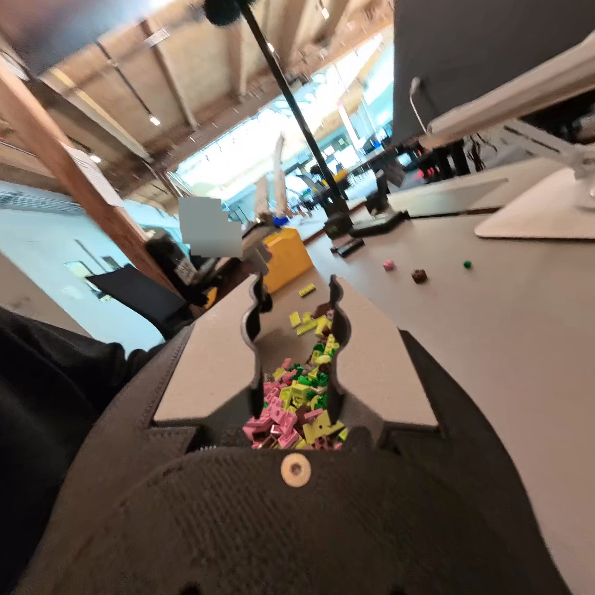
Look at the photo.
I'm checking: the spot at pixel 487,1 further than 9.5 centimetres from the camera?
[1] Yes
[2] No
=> 1
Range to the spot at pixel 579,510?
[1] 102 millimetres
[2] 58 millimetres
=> 1
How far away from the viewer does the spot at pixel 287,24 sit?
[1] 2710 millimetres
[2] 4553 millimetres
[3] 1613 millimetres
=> 2
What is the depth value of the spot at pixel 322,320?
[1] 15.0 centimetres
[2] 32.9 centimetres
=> 2
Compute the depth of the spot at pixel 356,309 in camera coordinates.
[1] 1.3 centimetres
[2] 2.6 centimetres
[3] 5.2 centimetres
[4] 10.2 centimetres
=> 4
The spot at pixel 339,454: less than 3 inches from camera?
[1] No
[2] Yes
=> 2
